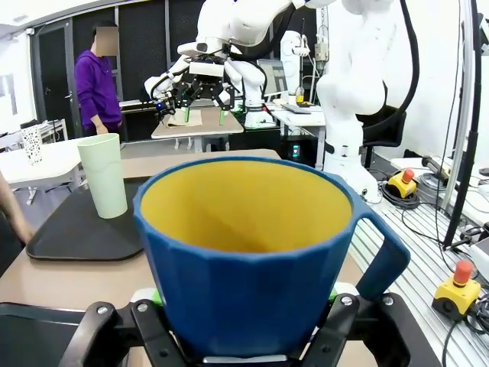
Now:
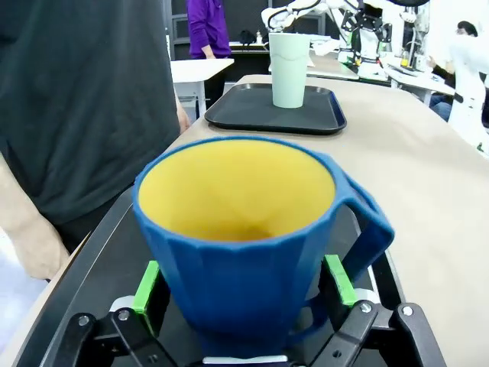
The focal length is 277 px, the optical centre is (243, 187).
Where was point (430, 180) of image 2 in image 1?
hidden
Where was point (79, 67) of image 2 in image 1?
out of view
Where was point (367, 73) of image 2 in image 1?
[254, 122]
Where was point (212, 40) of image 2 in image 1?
[100, 108]
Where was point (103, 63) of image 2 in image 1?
out of view
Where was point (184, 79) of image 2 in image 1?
[48, 175]
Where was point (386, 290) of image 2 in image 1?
out of view
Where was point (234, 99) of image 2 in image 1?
[64, 213]
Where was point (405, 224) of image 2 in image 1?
out of view
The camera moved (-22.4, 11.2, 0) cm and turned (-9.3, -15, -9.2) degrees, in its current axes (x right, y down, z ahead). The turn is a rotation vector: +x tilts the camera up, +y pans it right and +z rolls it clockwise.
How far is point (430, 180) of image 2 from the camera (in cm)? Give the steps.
In image 1: hidden, so can't triangulate
Estimated depth ≈ 31.9 cm
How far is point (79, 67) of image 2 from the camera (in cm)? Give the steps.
In image 1: out of view, so can't triangulate
Estimated depth ≈ 27.8 cm
